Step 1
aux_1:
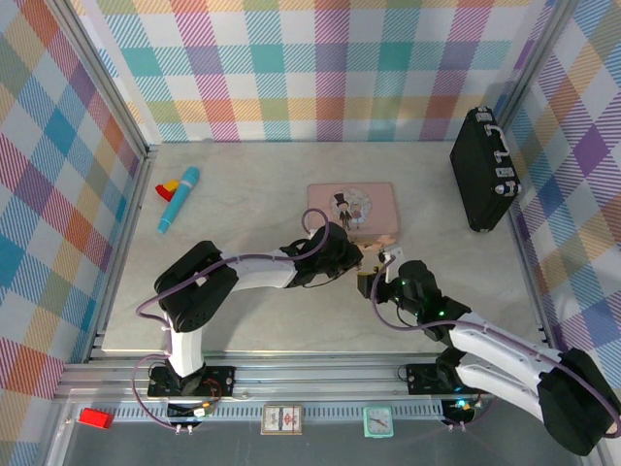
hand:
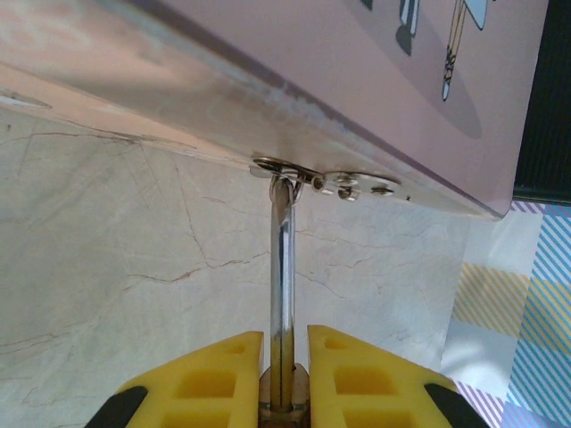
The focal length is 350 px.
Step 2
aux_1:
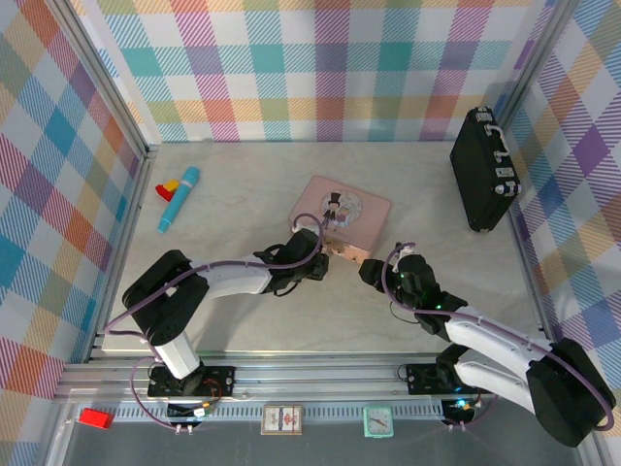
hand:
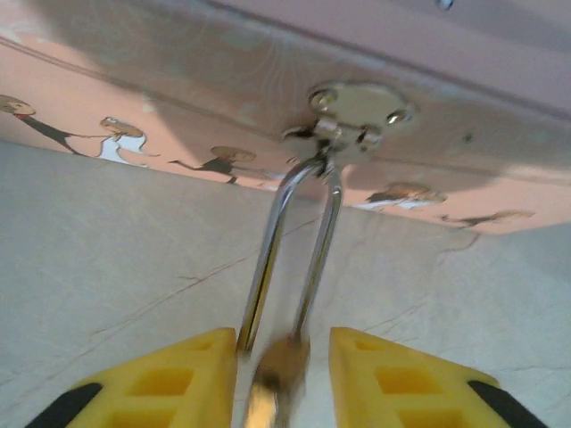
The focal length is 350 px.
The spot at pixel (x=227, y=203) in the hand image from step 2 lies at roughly thirteen centimetres from the camera.
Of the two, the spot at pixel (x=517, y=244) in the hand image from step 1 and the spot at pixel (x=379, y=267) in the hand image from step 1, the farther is the spot at pixel (x=517, y=244) in the hand image from step 1.
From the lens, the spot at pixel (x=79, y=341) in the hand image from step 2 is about eleven centimetres away.
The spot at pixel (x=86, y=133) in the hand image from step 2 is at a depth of ten centimetres.
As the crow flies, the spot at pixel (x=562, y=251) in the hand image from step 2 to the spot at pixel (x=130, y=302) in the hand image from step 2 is twenty centimetres.
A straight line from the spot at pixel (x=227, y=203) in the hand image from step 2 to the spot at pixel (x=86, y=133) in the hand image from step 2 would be five centimetres long.
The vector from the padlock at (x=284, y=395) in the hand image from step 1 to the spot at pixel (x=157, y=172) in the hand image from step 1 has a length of eight centimetres.
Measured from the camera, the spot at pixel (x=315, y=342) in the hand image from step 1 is eight centimetres away.
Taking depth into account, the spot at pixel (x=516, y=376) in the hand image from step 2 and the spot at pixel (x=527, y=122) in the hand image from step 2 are thirteen centimetres apart.
